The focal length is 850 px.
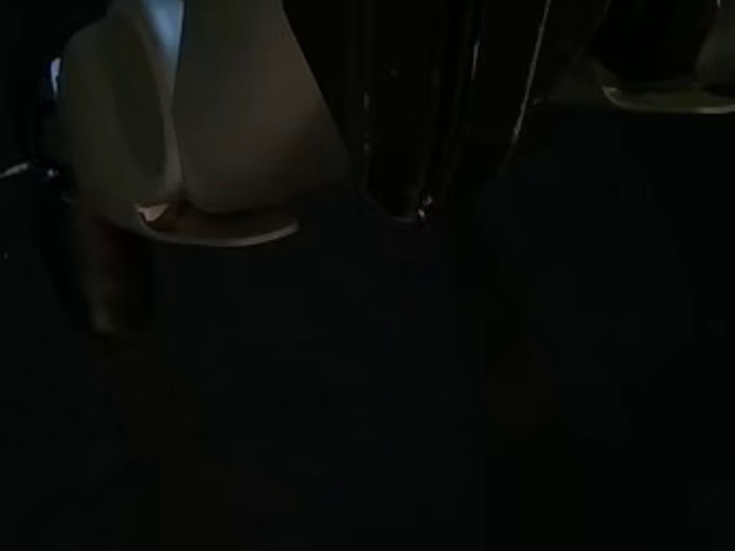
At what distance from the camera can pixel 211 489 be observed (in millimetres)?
597

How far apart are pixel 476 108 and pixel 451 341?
611mm

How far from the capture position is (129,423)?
58.4cm

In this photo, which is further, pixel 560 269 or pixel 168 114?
pixel 560 269

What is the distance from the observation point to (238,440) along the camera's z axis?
609 mm

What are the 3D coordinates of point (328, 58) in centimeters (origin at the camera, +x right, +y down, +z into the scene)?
(-0.4, -2.0, 7.9)

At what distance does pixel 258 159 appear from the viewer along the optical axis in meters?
0.249

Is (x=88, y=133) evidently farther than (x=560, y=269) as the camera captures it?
No

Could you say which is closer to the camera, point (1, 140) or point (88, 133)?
point (88, 133)

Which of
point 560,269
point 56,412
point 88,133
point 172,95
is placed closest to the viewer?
point 172,95

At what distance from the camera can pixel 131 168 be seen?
0.970 feet

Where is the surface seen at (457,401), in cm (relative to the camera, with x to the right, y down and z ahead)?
(7.2, 10.1, 67.9)

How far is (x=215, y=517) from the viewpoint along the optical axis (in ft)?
1.953

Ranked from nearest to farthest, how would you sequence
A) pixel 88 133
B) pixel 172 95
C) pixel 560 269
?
pixel 172 95 < pixel 88 133 < pixel 560 269

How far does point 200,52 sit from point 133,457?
41.7cm

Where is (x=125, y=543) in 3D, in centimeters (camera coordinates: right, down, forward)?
(-16.6, 18.3, 57.2)

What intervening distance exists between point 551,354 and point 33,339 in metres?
0.411

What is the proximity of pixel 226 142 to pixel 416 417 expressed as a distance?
0.449 meters

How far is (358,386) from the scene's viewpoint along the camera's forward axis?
64.9 centimetres

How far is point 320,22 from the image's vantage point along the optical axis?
7.7cm

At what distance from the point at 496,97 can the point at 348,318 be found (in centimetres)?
57.7

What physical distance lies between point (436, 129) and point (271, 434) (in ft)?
1.828

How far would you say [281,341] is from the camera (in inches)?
24.85
